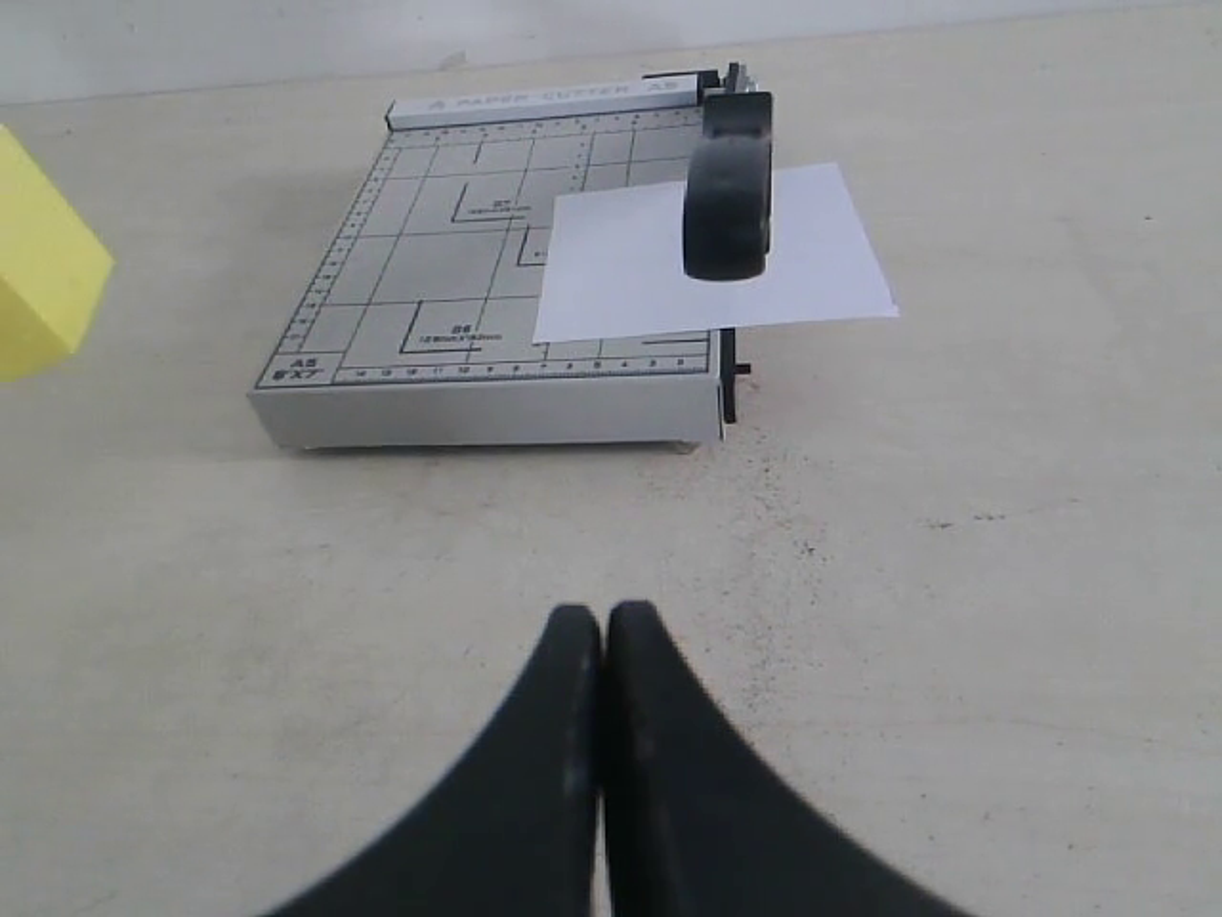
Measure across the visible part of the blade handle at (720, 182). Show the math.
Actual size ≈ 1.8 cm
Opposite edges: (685, 182), (769, 184)
Size in pixels = √((769 - 685)² + (184 - 182)²) = 84 px
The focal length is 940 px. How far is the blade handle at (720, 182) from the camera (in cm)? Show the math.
Depth = focal length · actual size / size in pixels = 940 · 1.8 / 84 = 20.1 cm
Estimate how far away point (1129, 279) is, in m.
0.389
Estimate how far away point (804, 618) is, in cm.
29.6
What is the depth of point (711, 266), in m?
0.197
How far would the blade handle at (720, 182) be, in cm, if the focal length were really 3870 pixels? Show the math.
Depth = focal length · actual size / size in pixels = 3870 · 1.8 / 84 = 82.9 cm
